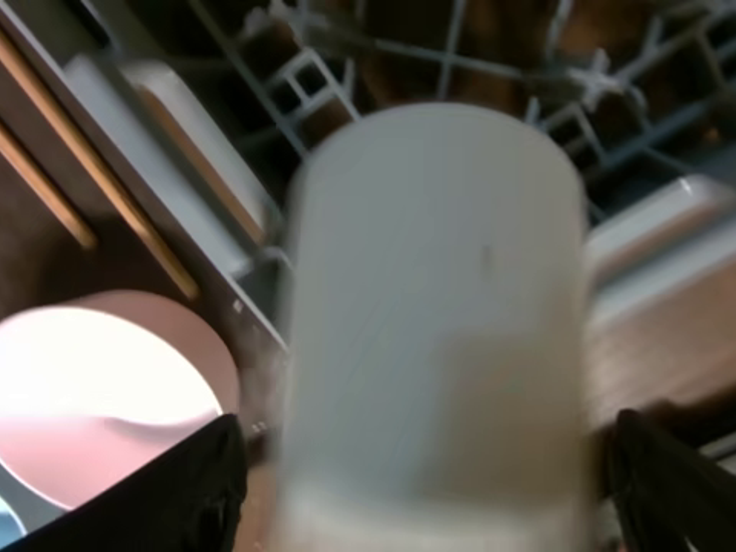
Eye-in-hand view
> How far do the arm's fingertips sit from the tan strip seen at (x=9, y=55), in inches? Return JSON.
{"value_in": 9.6}
